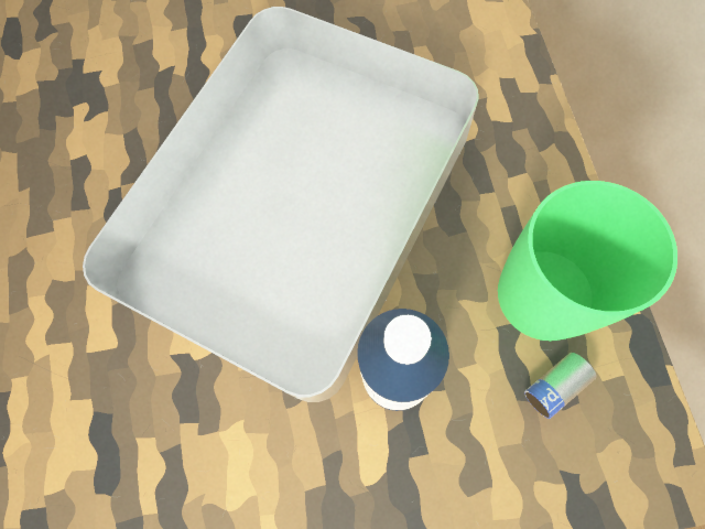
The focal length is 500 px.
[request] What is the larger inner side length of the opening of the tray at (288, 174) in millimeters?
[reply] 382
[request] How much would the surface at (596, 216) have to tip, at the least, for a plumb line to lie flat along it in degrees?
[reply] 2
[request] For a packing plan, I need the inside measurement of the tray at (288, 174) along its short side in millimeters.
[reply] 280
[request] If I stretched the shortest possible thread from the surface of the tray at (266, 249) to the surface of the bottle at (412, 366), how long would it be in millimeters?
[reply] 10
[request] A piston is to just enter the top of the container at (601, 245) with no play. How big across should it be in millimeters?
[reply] 108
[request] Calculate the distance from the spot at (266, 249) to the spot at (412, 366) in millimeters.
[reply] 278
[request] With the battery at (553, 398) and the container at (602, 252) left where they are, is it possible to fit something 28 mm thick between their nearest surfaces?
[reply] no
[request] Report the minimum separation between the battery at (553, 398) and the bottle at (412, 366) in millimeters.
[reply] 90
